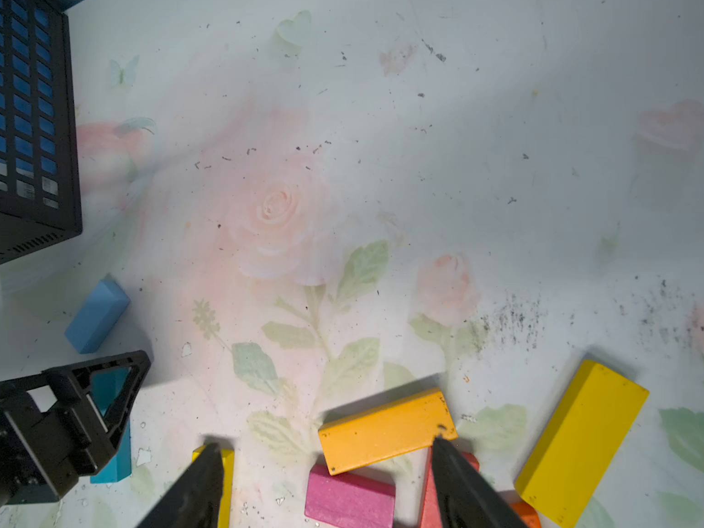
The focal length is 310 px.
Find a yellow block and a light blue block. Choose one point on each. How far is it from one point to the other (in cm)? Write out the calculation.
Yellow block: at (603, 400), depth ≈ 18.1 cm
Light blue block: at (107, 303), depth ≈ 28.2 cm
Gap across the image ≈ 36.4 cm
Depth gap = 28.2 − 18.1 = 10.1 cm
Total distance = √(gap across the image² + depth gap²) = √(36.4² + 10.1²) = 37.8 cm
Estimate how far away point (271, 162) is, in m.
0.272
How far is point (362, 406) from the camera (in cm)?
22.7
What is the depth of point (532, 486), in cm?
18.5
